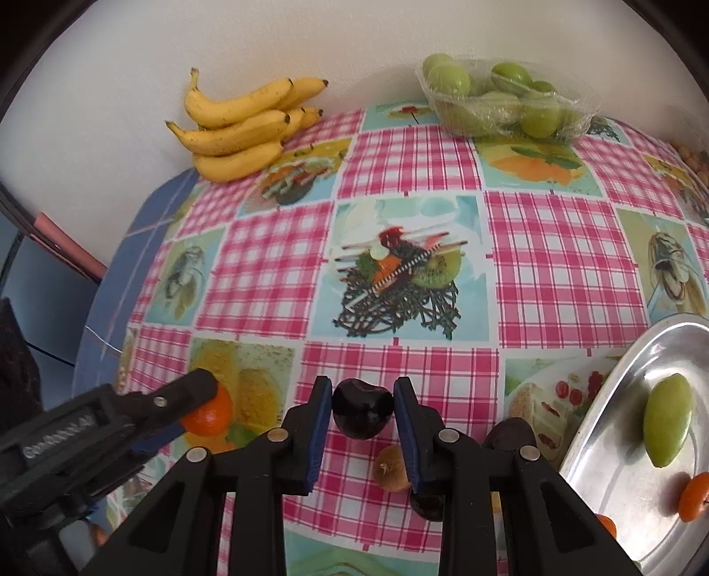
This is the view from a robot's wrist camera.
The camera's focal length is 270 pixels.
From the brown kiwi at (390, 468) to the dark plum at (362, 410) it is 4 cm.
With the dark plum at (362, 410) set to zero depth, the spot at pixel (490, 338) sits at 4 cm.
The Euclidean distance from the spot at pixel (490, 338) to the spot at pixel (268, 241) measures 20 cm.
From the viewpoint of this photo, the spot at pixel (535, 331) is 14 cm away.
